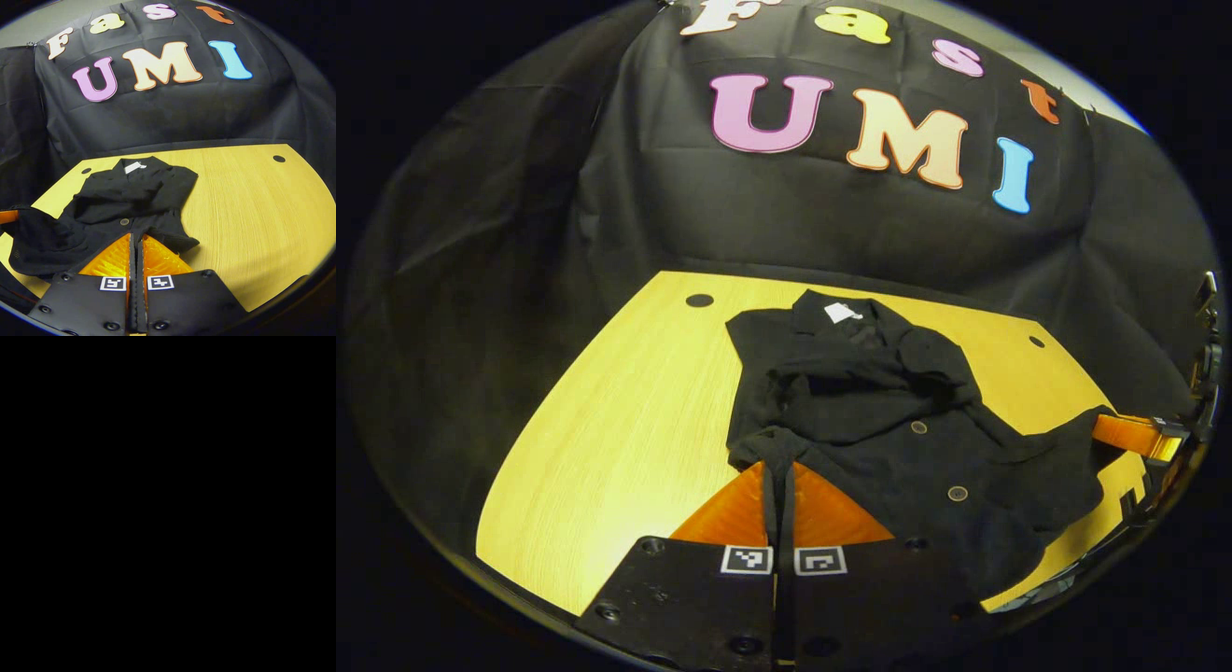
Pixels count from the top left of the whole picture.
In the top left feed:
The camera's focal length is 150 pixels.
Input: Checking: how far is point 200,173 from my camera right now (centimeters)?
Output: 49.2 cm
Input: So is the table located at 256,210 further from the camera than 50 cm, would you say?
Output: nope
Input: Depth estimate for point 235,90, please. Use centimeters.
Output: 65.7 cm
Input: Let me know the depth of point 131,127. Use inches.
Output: 33.8 in
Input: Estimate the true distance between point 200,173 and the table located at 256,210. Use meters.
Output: 0.234 m
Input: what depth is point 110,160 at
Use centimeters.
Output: 72.6 cm
